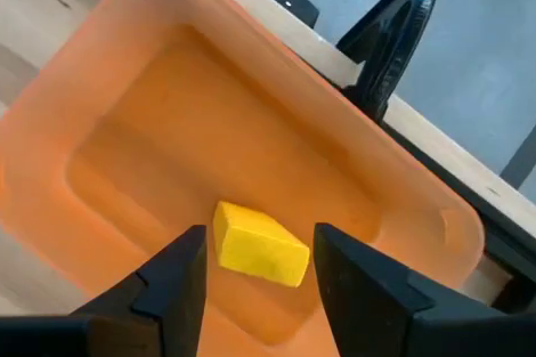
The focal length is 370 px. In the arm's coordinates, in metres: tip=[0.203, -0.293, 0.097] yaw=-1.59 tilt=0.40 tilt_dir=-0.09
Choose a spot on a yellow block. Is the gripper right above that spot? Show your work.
Yellow block: pixel (259, 243)
Going straight down, the gripper lands at: (259, 232)
Error right in the picture ~ 0.000 m
Error up in the picture ~ -0.003 m
Picture right, in the arm's axes = (cos(yaw), sin(yaw)) = (cos(-1.59), sin(-1.59)) = (-0.019, -1.000)
Picture up, in the arm's axes = (-sin(yaw), cos(yaw)) = (1.000, -0.019)
Move = error right * picture right + error up * picture up = 0.000 * (-0.019, -1.000) + (-0.003) * (1.000, -0.019) = (-0.003, 0.000) m
Goal = tip + move = (0.203, -0.293) + (-0.003, 0.000) = (0.200, -0.293) m
Distance to move = sqrt((-0.003)**2 + 0.000**2) = 0.003 m
Lined up (within 0.02 m)? 0.003 < 0.02, so yes
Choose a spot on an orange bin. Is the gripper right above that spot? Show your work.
Orange bin: pixel (87, 140)
Going straight down, the gripper lands at: (259, 232)
Error right in the picture ~ -0.089 m
Error up in the picture ~ 0.042 m
Picture right, in the arm's axes = (cos(yaw), sin(yaw)) = (cos(-1.59), sin(-1.59)) = (-0.019, -1.000)
Picture up, in the arm's axes = (-sin(yaw), cos(yaw)) = (1.000, -0.019)
Move = error right * picture right + error up * picture up = -0.089 * (-0.019, -1.000) + 0.042 * (1.000, -0.019) = (0.044, 0.088) m
Goal = tip + move = (0.203, -0.293) + (0.044, 0.088) = (0.247, -0.205) m
Distance to move = sqrt(0.044**2 + 0.088**2) = 0.098 m
Lined up (within 0.02 m)? 0.098 >= 0.02, so no
